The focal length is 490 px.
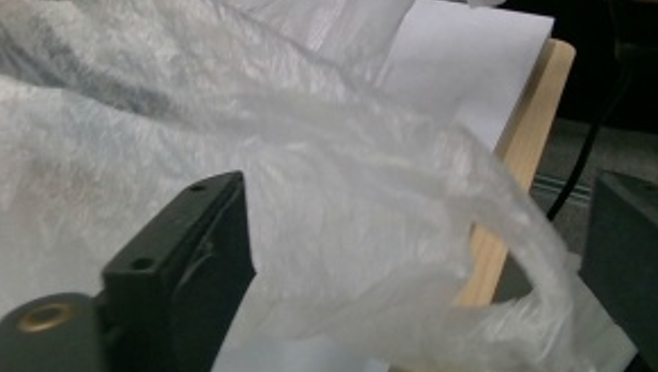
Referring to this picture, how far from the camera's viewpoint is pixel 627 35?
364 mm

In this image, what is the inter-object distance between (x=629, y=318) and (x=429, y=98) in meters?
0.305

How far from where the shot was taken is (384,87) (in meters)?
0.382

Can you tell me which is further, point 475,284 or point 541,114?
point 541,114

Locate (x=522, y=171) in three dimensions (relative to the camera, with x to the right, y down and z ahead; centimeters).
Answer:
(13.2, -1.0, 32.5)

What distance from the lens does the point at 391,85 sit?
0.384 metres

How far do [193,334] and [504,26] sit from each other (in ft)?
1.601

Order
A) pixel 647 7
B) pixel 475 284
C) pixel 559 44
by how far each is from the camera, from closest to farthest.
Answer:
1. pixel 475 284
2. pixel 647 7
3. pixel 559 44

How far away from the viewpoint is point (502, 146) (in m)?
0.331

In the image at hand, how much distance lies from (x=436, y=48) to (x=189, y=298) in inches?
16.03

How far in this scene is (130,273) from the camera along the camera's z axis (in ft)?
0.219

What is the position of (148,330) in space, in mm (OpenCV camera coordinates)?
(-24, 19, 69)

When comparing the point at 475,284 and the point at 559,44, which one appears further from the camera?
the point at 559,44

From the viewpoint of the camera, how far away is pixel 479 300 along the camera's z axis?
0.248m

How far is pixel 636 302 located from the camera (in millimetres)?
76

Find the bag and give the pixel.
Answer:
(230, 125)

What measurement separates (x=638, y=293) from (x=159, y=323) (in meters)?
0.073

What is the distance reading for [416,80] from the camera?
39.1cm
